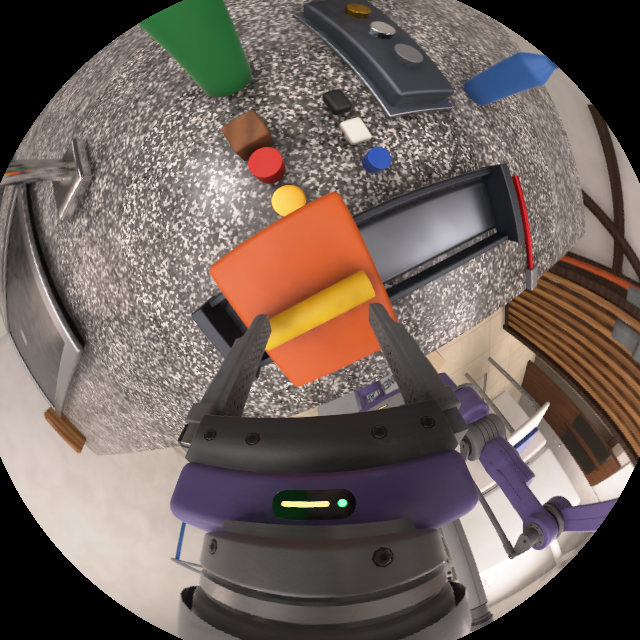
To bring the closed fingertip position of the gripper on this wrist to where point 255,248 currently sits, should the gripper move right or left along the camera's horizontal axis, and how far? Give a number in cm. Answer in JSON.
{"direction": "left", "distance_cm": 5.8}

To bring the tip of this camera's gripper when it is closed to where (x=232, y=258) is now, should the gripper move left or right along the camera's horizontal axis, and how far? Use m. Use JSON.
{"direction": "left", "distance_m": 0.082}

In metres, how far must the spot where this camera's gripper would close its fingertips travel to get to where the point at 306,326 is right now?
0.025

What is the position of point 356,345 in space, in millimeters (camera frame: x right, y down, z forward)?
(41, 29, 232)

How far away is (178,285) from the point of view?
0.858 feet

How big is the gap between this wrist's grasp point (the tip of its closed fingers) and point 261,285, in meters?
0.069

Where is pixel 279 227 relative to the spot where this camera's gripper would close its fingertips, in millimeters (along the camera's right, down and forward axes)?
(-35, -81, 5)

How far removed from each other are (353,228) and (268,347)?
138 millimetres

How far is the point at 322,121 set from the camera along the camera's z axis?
181 mm

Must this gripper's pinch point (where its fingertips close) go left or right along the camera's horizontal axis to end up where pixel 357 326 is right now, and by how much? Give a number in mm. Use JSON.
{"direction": "right", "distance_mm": 41}

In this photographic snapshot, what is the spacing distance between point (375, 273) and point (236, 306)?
0.144 meters

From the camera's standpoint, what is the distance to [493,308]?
31.6cm

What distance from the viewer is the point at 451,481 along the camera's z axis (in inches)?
1.28

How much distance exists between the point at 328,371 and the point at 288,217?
17.5cm

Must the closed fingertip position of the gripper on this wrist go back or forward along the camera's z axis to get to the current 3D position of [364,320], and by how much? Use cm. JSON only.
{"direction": "forward", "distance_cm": 5.1}

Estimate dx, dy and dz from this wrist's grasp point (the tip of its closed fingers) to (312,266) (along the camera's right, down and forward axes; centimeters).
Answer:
(-0.6, -4.8, 2.2)

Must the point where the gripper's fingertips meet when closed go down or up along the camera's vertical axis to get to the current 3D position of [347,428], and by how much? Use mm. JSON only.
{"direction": "down", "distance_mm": 33}

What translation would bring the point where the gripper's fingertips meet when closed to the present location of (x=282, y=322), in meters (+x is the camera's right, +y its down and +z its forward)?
(-0.033, 0.004, 0.021)

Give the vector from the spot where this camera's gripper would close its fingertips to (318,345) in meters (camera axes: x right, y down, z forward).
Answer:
(-0.001, 0.030, 0.060)

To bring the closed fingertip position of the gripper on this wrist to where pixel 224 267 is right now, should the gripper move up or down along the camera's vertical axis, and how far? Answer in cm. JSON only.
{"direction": "up", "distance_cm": 4.9}
